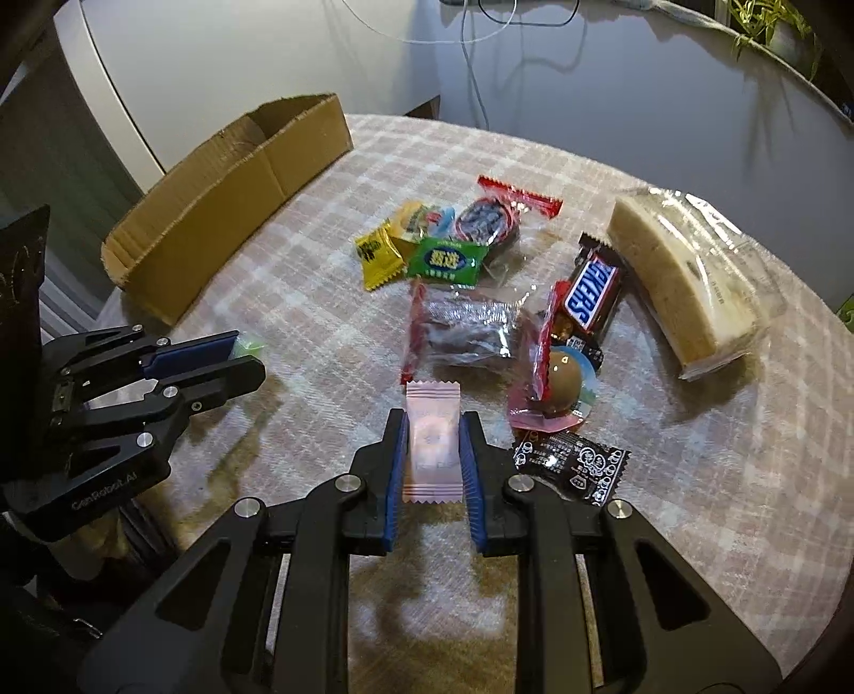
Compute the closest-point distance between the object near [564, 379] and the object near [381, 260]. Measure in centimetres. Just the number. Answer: 9.8
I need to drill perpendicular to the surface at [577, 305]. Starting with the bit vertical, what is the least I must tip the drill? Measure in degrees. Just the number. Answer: 6
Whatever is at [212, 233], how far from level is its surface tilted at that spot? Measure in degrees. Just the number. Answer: 85
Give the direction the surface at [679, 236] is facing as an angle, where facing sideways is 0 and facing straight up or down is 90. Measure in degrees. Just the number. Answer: 86
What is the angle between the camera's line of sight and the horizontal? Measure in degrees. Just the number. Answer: 61
